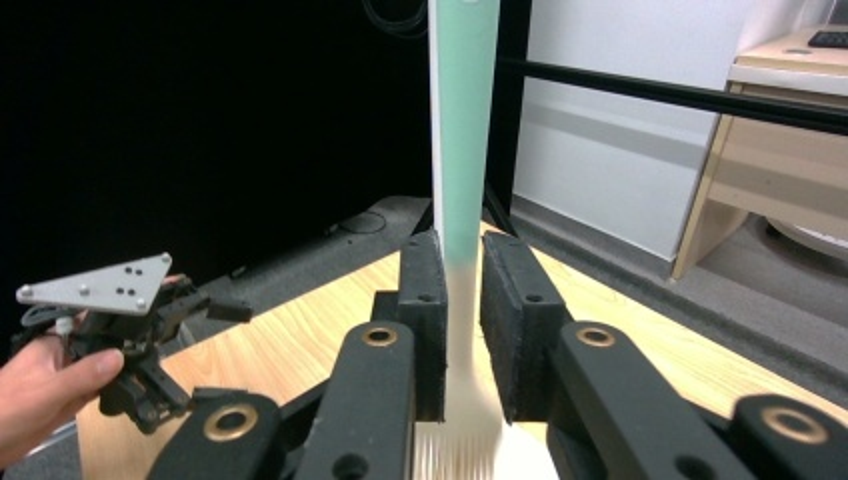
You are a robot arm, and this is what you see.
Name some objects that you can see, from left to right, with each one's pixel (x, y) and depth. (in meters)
wooden desk: [289, 349], 0.518 m
wooden desk: [793, 177], 1.136 m

